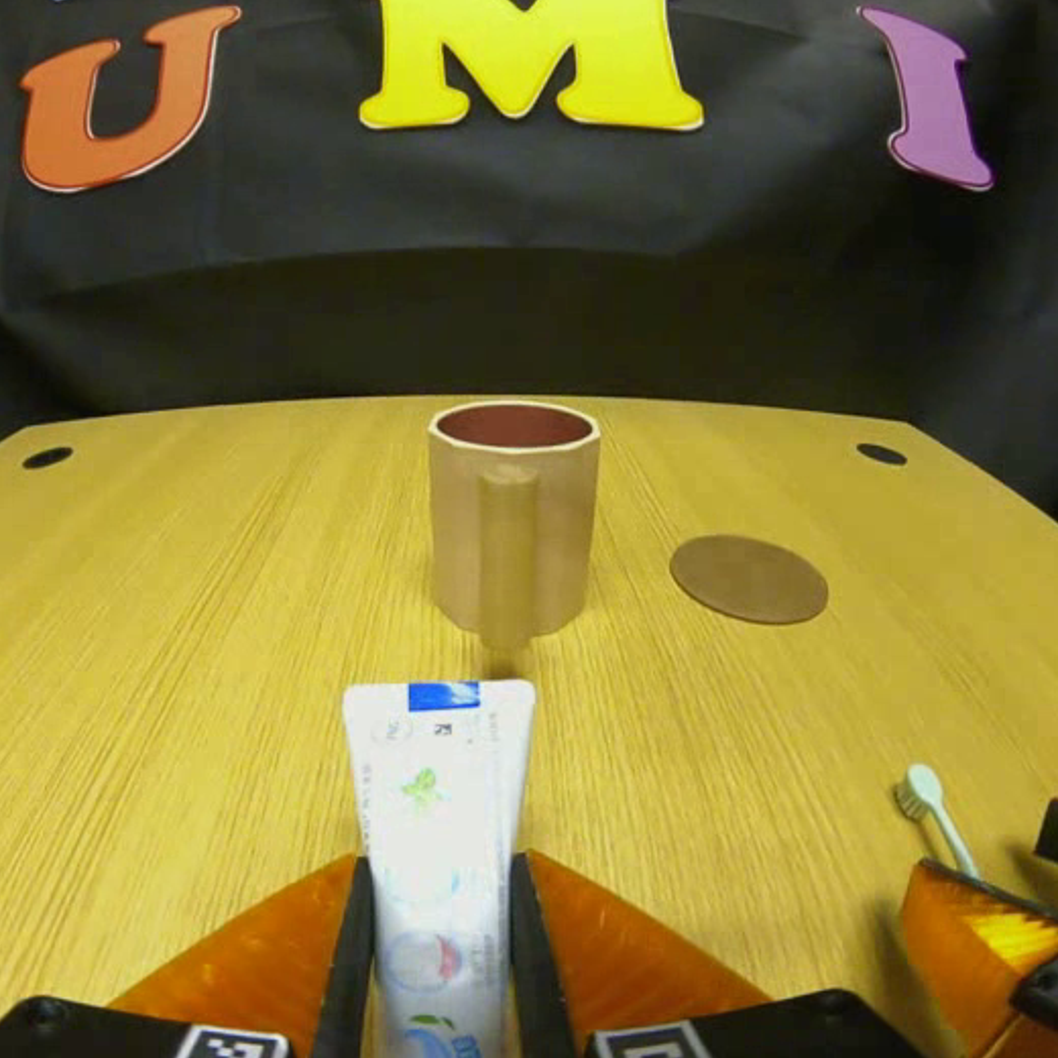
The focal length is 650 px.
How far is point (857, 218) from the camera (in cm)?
43.2
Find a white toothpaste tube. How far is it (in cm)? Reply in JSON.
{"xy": [438, 735], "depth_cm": 13.5}
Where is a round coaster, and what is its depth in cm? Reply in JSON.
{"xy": [737, 572], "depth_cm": 33.2}
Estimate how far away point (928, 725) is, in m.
0.227
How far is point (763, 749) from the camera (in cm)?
22.9
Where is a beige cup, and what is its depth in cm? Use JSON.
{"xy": [509, 450], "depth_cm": 24.1}
